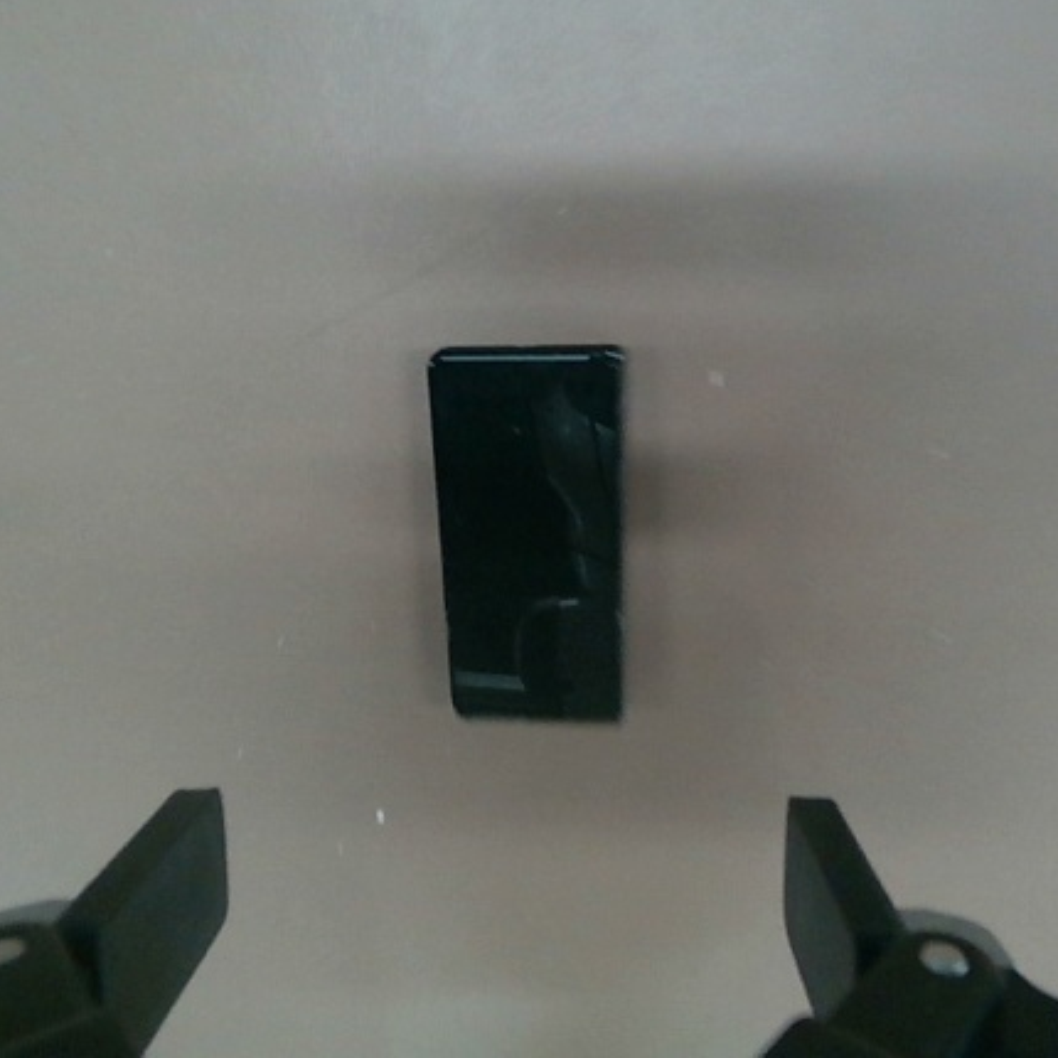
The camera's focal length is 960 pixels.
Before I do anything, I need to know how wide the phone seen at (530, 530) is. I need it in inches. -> The phone seen at (530, 530) is approximately 2.8 inches in width.
